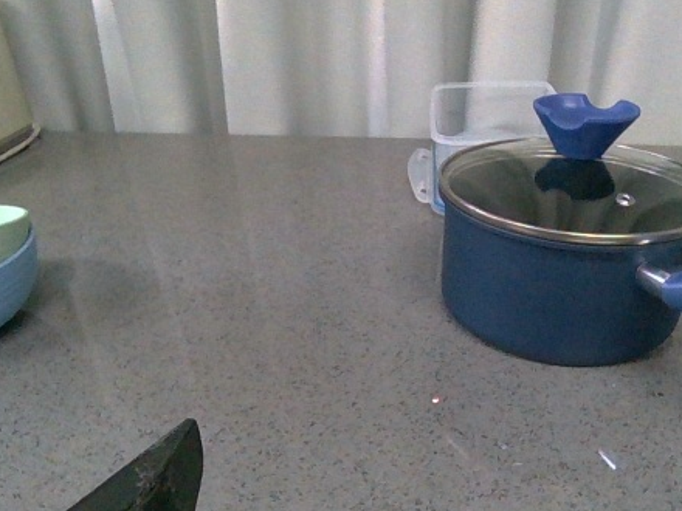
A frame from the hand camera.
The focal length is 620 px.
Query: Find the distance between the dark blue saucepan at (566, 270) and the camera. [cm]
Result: 32 centimeters
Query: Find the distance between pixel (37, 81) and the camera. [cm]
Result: 83 centimeters
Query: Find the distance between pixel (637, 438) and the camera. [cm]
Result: 30 centimeters
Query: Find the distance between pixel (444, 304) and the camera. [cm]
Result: 42 centimeters
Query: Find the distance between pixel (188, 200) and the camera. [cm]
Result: 62 centimeters
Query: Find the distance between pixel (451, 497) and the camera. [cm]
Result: 27 centimeters
